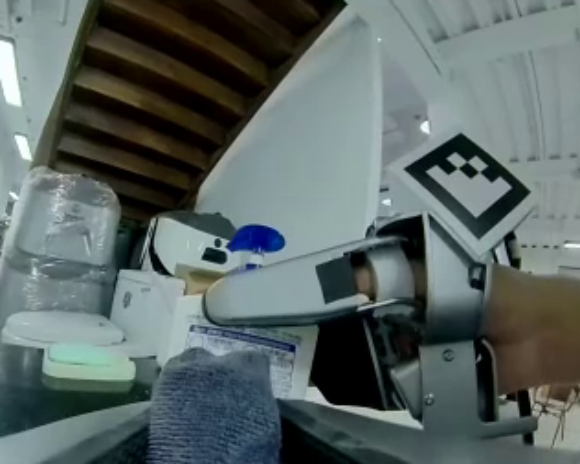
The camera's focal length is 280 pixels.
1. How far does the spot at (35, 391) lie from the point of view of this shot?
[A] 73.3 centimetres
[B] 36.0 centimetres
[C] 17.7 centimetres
[C] 17.7 centimetres
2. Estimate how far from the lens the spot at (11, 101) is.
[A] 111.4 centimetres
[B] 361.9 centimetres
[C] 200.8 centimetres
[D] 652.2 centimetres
[C] 200.8 centimetres
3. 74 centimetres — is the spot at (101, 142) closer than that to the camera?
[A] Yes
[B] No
[B] No
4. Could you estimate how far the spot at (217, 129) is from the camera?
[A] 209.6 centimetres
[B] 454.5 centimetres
[A] 209.6 centimetres
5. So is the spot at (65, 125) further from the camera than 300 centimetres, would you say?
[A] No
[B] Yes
[A] No
